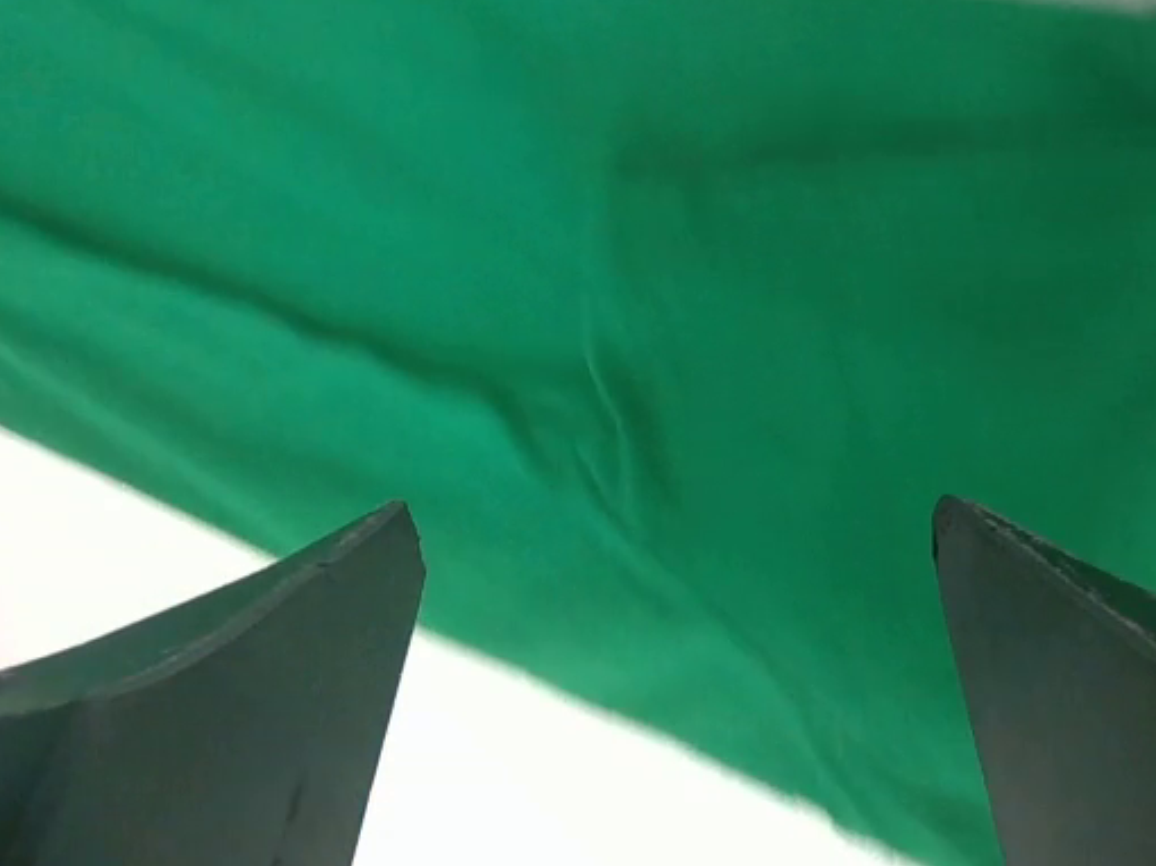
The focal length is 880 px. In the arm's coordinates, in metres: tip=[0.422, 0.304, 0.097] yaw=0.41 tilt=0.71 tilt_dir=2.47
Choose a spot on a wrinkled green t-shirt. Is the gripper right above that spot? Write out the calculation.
Wrinkled green t-shirt: pixel (708, 316)
Spot straight below the gripper: (804, 406)
Error right in the picture ≈ -0.025 m
Error up in the picture ≈ 0.022 m
Picture right, in the arm's axes = (cos(yaw), sin(yaw)) = (cos(0.41), sin(0.41)) = (0.917, 0.399)
Picture up, in the arm's axes = (-sin(yaw), cos(yaw)) = (-0.399, 0.917)
Move = error right · picture right + error up · picture up = -0.025 · (0.917, 0.399) + 0.022 · (-0.399, 0.917) = (-0.032, 0.010) m
Goal = tip + move = (0.422, 0.304) + (-0.032, 0.010) = (0.390, 0.314) m
Distance to move = √((-0.032)² + 0.010²) = 0.034 m
Lined up (within 0.02 m)? 0.034 ≥ 0.02, so no
